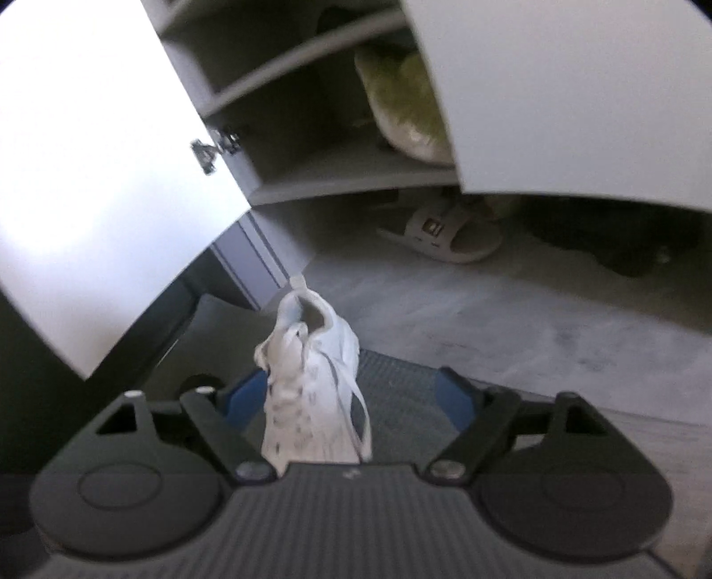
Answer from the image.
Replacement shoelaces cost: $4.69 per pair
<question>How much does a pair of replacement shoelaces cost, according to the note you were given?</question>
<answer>$4.69 per pair</answer>
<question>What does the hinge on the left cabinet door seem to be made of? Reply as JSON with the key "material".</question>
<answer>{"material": "metal"}</answer>
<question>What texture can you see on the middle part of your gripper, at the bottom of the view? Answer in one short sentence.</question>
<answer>It has a ribbed texture of fine parallel ridges.</answer>
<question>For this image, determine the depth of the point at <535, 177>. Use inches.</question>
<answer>9.7 inches</answer>
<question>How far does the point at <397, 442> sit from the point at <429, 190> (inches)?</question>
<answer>16.6 inches</answer>
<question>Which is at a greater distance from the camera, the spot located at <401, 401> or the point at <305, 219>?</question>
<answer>the point at <305, 219></answer>
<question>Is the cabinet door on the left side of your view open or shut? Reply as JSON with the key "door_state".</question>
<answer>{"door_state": "open"}</answer>
